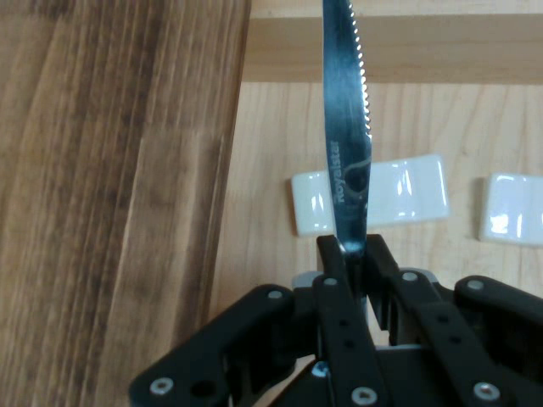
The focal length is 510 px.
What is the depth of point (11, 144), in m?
0.299
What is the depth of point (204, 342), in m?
0.119
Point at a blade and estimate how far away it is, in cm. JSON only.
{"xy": [344, 80], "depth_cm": 17.0}
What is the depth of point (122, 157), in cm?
28.1
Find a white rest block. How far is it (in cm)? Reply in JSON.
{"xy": [512, 220], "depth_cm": 31.7}
